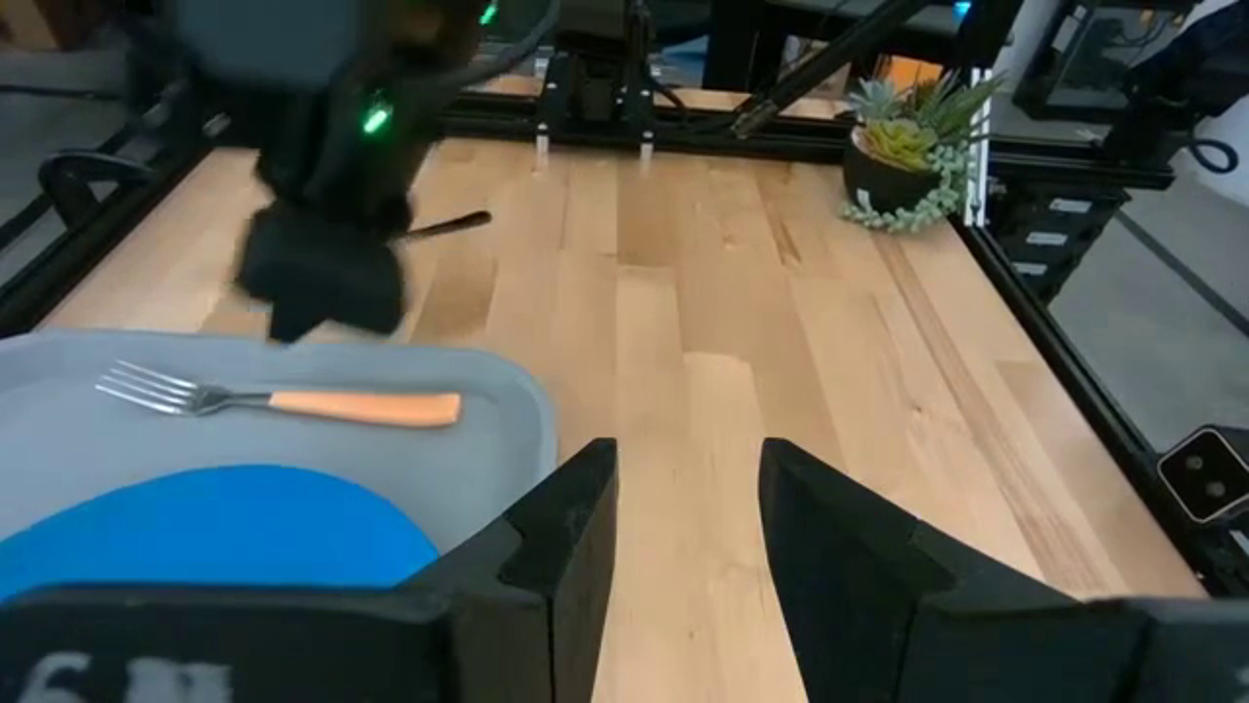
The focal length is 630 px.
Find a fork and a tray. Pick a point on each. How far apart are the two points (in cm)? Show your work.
Fork: at (176, 397), depth ≈ 38.3 cm
Tray: at (88, 446), depth ≈ 35.3 cm
Gap across the image ≈ 3.8 cm
Depth gap = 38.3 - 35.3 = 3.0 cm
Total distance = √(gap across the image² + depth gap²) = √(3.8² + 3.0²) = 4.8 cm
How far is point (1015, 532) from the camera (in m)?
0.372
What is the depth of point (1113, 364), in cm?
201.9
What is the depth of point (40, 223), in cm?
212.1
